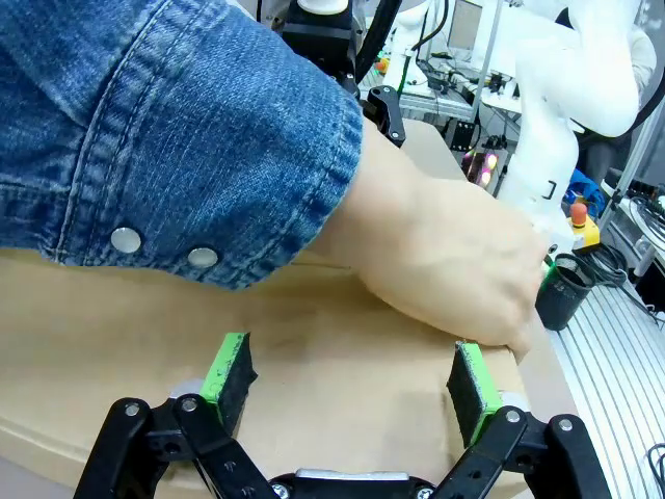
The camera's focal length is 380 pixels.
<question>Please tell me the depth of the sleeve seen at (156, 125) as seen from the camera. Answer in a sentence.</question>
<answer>The depth is 3.8 inches.</answer>
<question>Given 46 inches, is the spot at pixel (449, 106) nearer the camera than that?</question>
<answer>No.</answer>
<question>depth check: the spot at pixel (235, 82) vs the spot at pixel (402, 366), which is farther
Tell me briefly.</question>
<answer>Probably the spot at pixel (402, 366).</answer>
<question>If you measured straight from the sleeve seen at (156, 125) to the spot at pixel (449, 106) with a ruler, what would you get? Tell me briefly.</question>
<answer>Best guess: 63.2 inches.</answer>
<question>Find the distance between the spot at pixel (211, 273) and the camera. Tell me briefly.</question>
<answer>5.1 inches.</answer>
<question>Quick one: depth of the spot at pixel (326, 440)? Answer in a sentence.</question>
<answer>Its depth is about 5.1 inches.</answer>
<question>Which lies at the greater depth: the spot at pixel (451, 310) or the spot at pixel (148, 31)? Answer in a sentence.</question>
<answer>The spot at pixel (451, 310) is further away.</answer>
